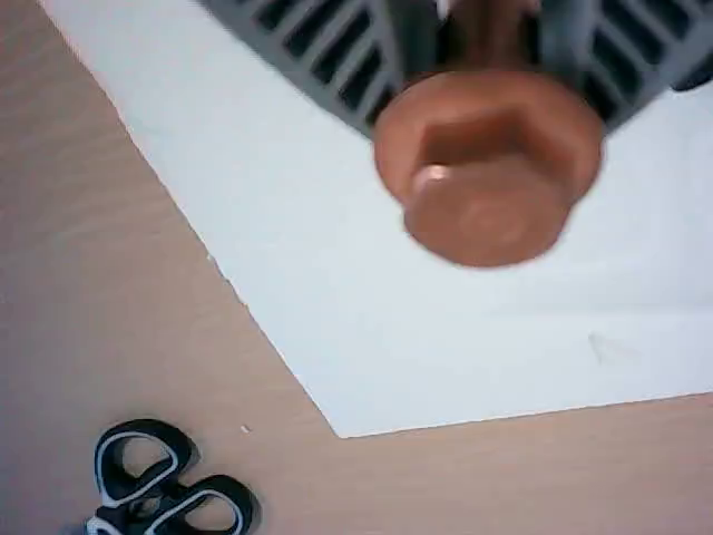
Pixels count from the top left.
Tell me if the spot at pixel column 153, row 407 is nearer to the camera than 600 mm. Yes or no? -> Yes
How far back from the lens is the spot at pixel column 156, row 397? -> ~263 mm
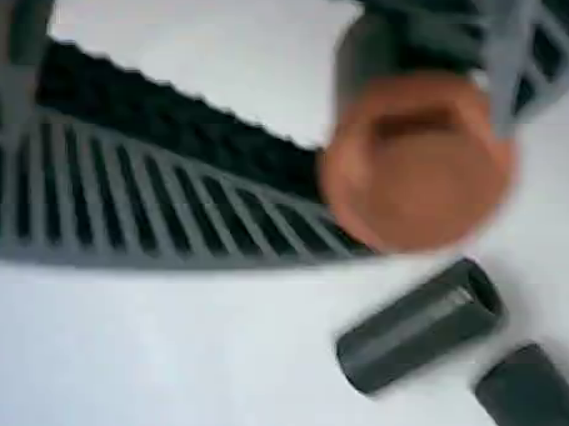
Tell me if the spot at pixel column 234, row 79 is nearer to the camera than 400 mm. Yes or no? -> Yes
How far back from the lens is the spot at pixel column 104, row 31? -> ~270 mm
